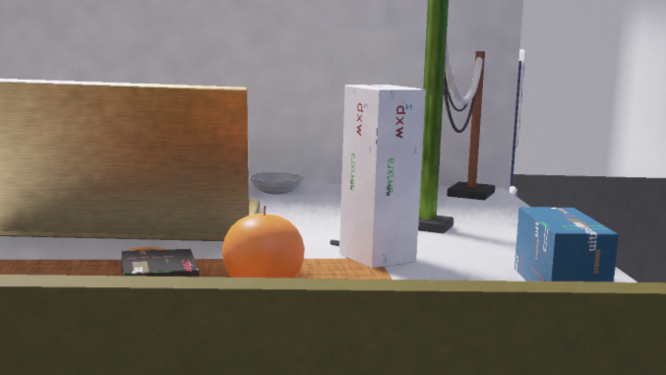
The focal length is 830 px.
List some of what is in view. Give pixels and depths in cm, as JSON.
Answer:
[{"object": "bowl", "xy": [275, 185], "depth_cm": 135.0}, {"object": "box", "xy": [564, 246], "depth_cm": 82.4}, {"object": "laptop", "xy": [107, 158], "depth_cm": 99.1}]

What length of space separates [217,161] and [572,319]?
63.0 cm

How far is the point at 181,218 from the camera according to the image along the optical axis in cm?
103.5

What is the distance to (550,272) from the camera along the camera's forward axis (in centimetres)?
83.3

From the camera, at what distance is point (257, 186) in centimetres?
136.8

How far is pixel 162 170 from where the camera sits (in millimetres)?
1000

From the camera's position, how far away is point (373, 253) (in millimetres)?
944

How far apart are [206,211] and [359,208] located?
20.0 cm

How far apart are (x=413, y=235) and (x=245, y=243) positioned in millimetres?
237

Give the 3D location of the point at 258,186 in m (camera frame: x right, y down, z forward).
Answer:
(-0.122, -0.002, 1.366)

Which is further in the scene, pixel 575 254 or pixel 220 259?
pixel 220 259

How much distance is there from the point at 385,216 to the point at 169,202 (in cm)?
27.1

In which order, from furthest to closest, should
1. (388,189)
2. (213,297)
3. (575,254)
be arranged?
(388,189) → (575,254) → (213,297)

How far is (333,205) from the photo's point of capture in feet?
4.27

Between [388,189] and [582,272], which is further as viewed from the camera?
[388,189]

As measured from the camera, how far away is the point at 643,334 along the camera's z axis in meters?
0.43

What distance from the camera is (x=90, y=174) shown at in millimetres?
1002

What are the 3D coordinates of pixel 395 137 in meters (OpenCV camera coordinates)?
(0.071, -0.056, 0.933)
